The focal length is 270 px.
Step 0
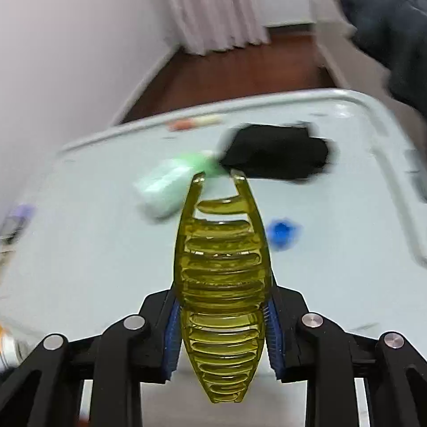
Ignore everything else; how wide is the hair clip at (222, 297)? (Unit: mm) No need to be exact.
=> 34 mm
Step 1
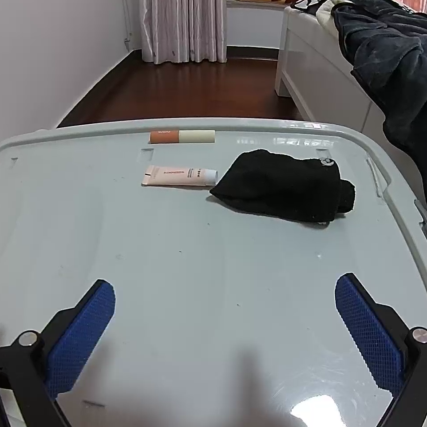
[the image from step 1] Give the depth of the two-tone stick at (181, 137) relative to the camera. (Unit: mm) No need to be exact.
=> 332 mm
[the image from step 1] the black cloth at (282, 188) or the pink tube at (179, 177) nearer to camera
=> the black cloth
